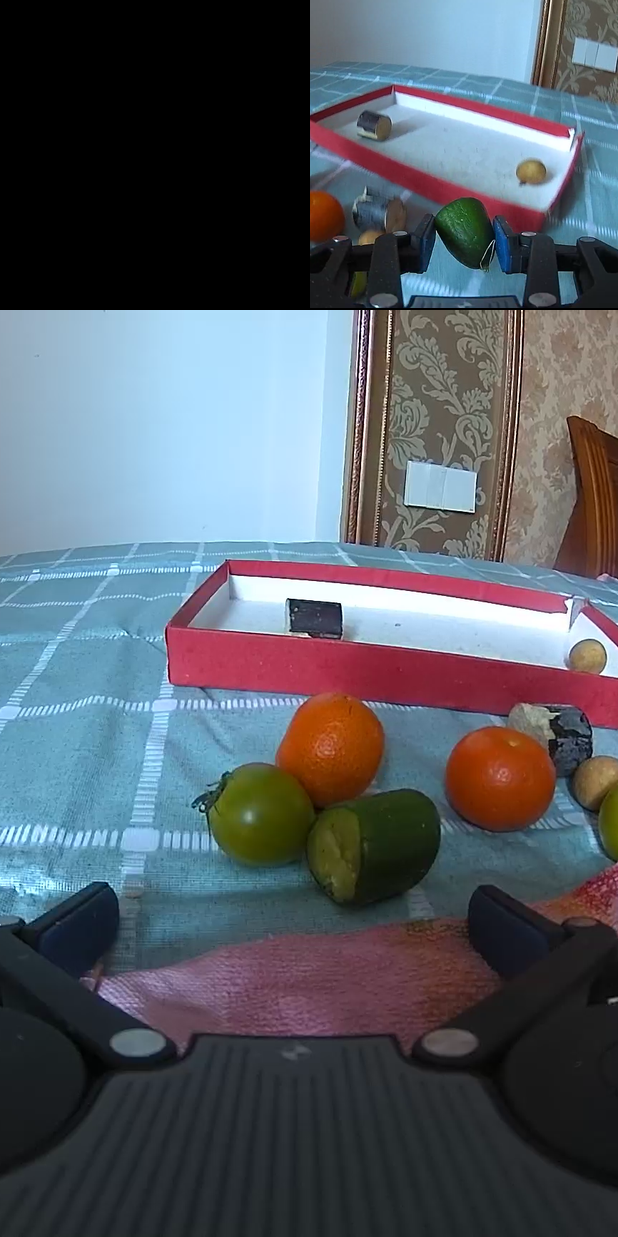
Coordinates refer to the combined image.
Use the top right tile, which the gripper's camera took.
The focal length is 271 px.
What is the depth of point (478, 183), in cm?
27.3
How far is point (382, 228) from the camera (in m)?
0.19
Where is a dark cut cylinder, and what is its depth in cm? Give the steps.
Position in the image: (374, 126)
Edges: (370, 138), (377, 112)
Apparent span = √((377 − 370)² + (138 − 112)²) = 27 px
Physical span ≈ 3.3 cm
Depth = focal length × physical span ÷ apparent span = 271 × 3.3 ÷ 27 = 33.1 cm
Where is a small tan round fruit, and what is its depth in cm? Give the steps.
Position in the image: (530, 171)
Edges: (515, 171), (546, 171)
Apparent span = 546 − 515 = 31 px
Physical span ≈ 3.1 cm
Depth = focal length × physical span ÷ apparent span = 271 × 3.1 ÷ 31 = 27.1 cm
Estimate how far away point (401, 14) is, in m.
0.84
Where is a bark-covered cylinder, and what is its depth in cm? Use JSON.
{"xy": [380, 214], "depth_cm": 18.5}
